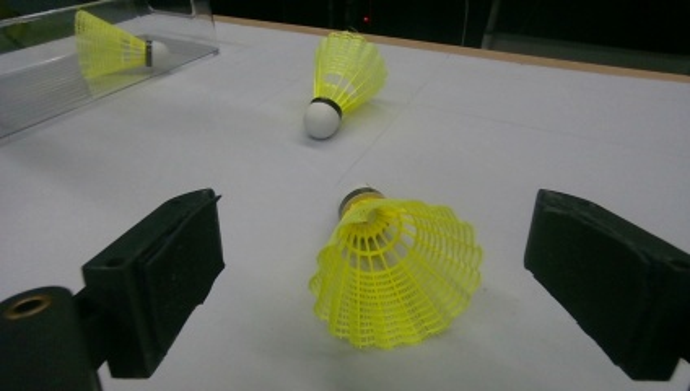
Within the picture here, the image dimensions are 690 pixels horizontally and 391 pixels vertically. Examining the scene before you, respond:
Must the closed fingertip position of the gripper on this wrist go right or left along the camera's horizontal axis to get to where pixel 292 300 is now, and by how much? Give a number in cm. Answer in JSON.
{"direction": "left", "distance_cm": 3.3}

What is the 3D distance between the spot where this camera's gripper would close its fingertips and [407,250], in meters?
0.070

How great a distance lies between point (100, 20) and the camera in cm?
29.7

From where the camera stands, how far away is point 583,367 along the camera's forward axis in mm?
137

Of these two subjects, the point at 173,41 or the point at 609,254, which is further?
the point at 173,41

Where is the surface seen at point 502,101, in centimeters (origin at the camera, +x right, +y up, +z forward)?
(14.2, 8.4, 31.8)

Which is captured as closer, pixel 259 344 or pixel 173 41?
pixel 259 344

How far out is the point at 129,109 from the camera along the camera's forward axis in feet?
1.030

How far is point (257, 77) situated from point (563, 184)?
296 mm

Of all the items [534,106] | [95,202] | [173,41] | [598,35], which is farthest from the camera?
[598,35]

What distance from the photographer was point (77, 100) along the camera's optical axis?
0.317 meters

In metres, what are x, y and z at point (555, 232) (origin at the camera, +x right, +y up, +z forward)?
(0.050, -0.009, 0.083)

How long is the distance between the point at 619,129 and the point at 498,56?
0.180 metres

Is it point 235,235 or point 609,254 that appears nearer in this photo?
point 609,254

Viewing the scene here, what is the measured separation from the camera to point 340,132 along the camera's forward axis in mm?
278

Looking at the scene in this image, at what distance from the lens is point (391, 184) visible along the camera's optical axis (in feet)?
0.745

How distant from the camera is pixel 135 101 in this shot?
32.5 cm

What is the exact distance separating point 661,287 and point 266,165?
218 millimetres

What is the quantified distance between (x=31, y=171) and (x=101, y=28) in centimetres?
14.3

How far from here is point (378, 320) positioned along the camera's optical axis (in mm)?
152

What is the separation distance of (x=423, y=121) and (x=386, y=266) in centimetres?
15.9

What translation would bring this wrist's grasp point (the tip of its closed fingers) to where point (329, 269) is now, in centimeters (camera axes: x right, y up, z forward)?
(-1.5, -2.4, 3.4)

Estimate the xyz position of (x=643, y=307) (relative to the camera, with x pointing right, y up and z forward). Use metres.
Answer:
(0.054, -0.020, 0.063)

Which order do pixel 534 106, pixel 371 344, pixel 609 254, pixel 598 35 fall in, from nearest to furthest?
pixel 609 254 < pixel 371 344 < pixel 534 106 < pixel 598 35

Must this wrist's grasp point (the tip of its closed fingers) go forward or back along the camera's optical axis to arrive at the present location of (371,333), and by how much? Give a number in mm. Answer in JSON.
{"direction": "forward", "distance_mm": 35}

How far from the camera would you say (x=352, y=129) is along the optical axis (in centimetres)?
28.1
